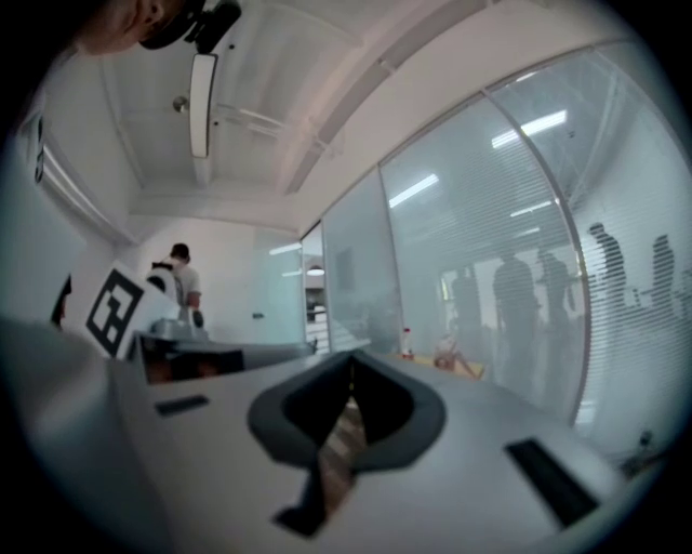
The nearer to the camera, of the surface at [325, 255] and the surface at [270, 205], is the surface at [325, 255].
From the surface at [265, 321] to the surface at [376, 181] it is 7.6 ft.
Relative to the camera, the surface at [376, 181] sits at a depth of 4.4 ft.
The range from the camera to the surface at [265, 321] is 7.1 ft.
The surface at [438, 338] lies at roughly 2.9 ft from the camera.
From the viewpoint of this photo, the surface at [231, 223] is 7.2 ft away.
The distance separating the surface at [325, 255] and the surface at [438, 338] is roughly 5.1 ft.
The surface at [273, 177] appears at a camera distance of 8.7 ft.
